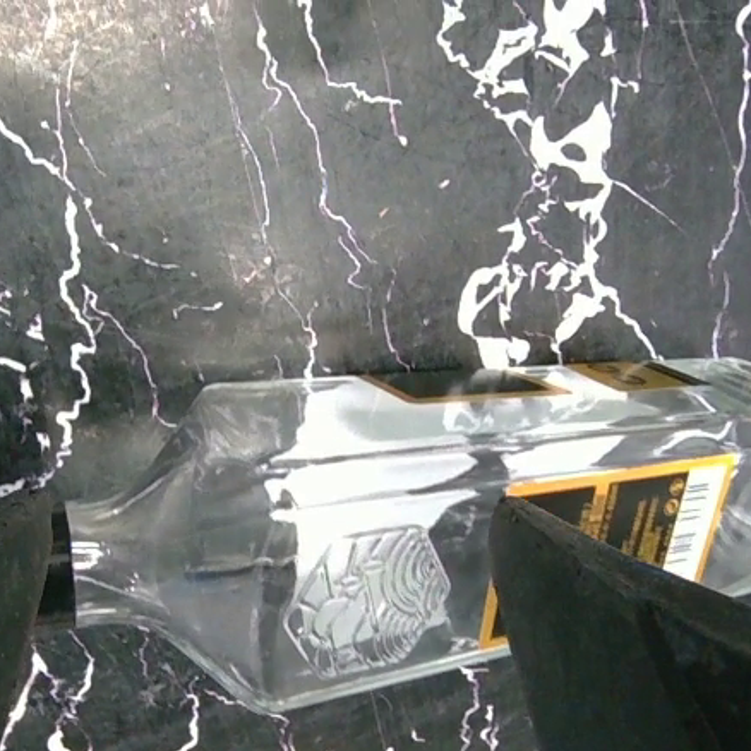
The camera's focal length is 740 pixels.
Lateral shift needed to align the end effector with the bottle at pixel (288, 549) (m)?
right by 0.005

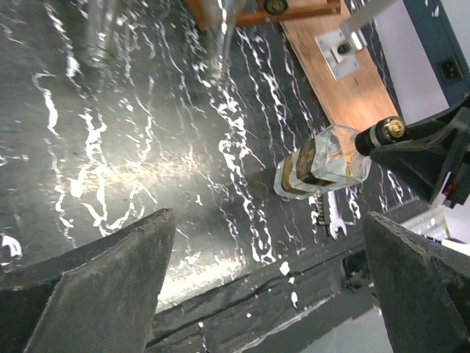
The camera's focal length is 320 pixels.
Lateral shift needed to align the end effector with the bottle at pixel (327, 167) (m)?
right by 0.069

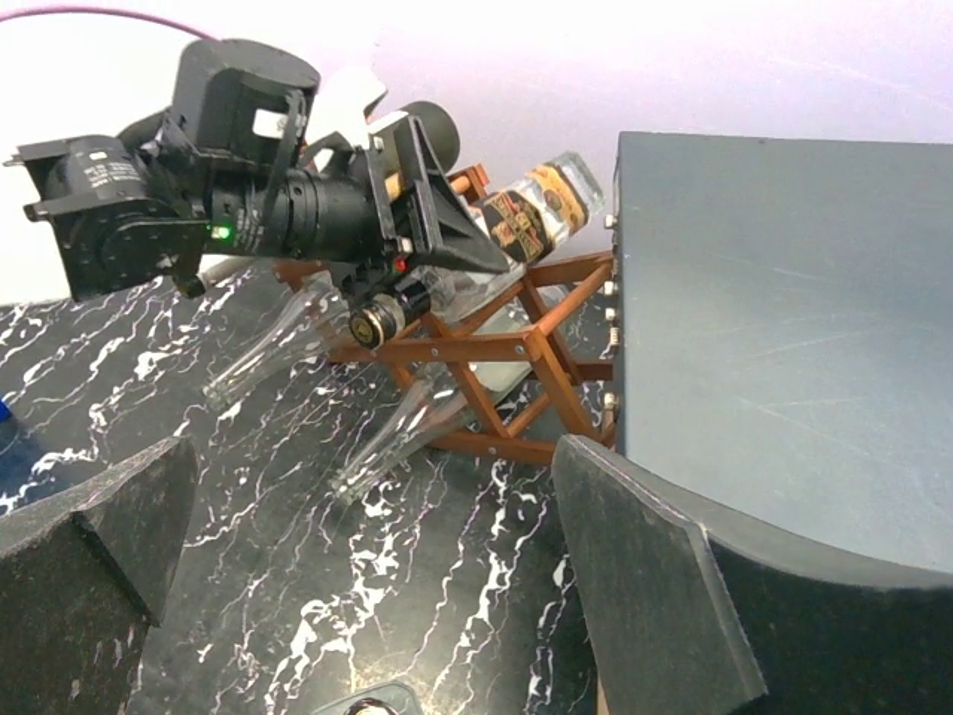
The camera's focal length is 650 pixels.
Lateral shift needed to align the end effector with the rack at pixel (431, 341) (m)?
right by 0.046

